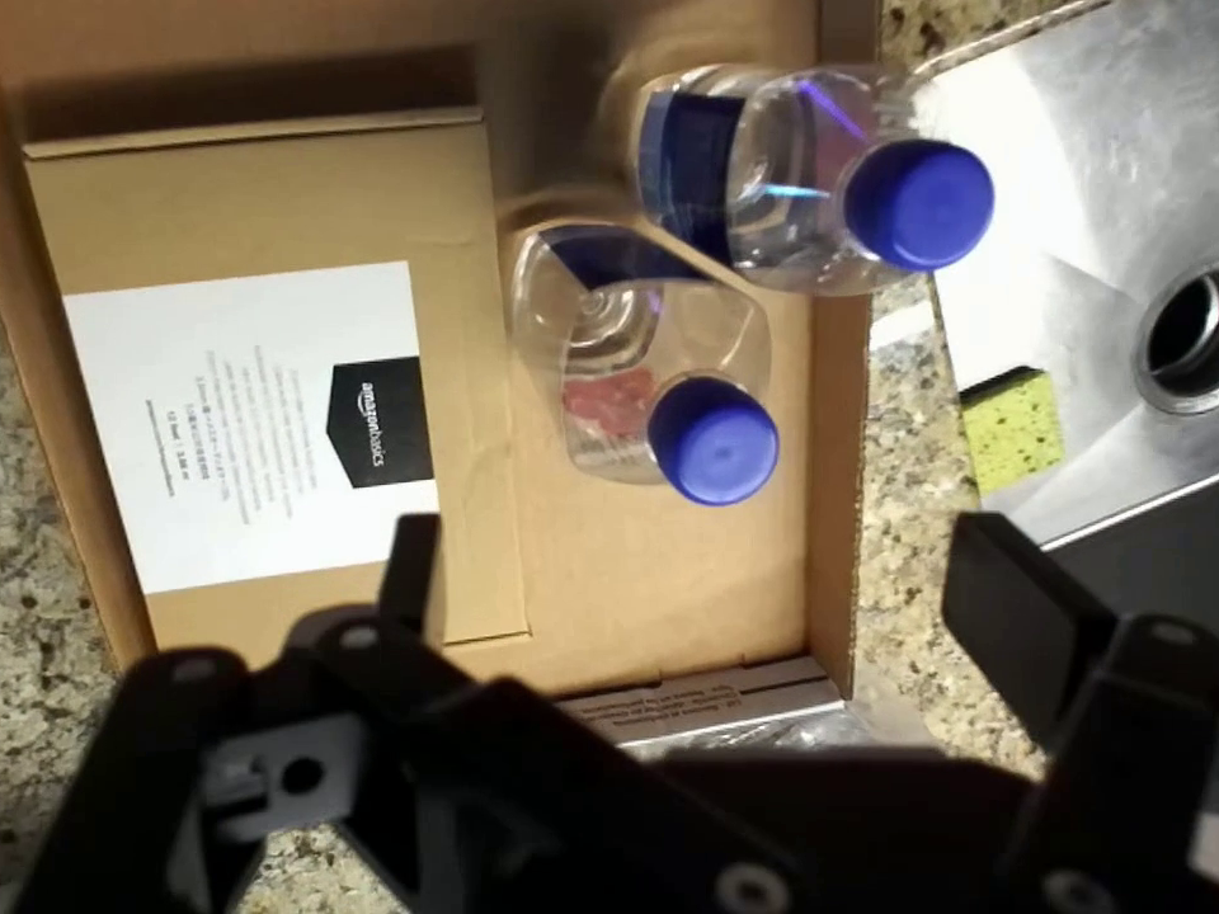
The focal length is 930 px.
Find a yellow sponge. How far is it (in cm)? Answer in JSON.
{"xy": [1010, 432], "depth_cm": 61.7}
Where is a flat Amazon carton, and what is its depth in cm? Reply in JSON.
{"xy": [471, 317], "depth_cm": 36.8}
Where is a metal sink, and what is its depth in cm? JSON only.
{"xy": [1107, 253], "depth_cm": 60.2}
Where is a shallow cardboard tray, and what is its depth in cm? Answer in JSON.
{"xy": [833, 507], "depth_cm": 43.2}
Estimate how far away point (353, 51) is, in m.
0.350
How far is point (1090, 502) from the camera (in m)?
0.674
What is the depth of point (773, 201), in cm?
25.6
